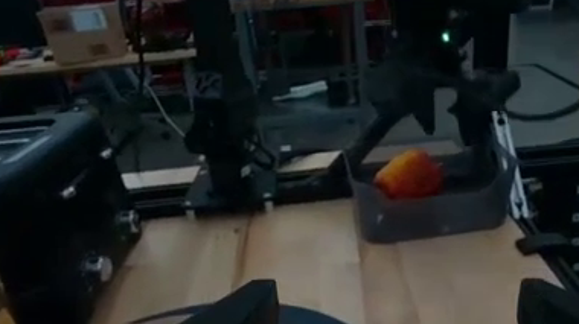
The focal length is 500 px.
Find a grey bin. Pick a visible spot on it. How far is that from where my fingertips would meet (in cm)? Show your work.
Where the fingertips would meet: at (410, 304), depth ≈ 11.0 cm
Grey bin: at (460, 212), depth ≈ 58.2 cm
Forward = object depth − fingertip depth = 58.2 − 11.0 = 47.2 cm
Right of the fingertips ≈ 10.3 cm
Down from the fingertips ≈ -2.7 cm
Straight-line distance = √(forward² + right² + down²) = √(47.2² + 10.3² + (-2.7)²) = 48.4 cm
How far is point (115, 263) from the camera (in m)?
0.562
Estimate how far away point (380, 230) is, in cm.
58.1
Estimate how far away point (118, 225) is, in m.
0.582
